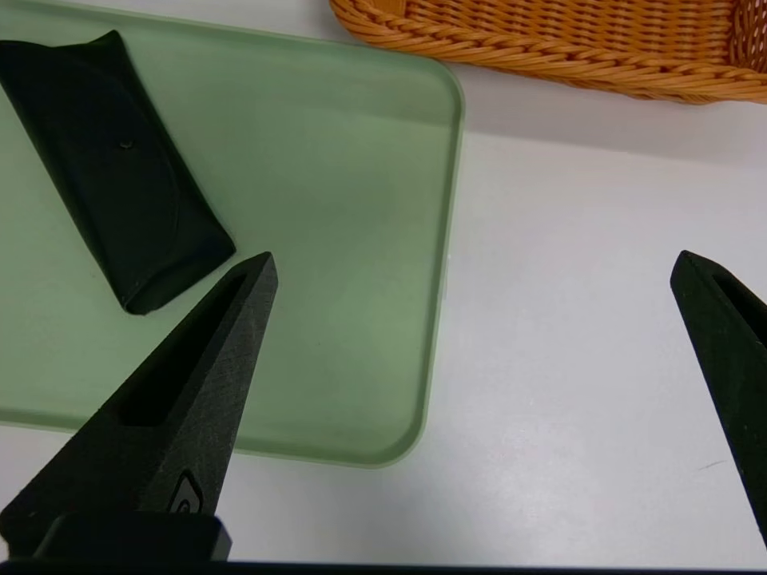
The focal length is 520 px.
the black towel physical width:
7 cm
measured distance the black towel near column 111, row 168 to the green tray near column 359, row 240:
15 cm
the black towel size along longest axis:
17 cm
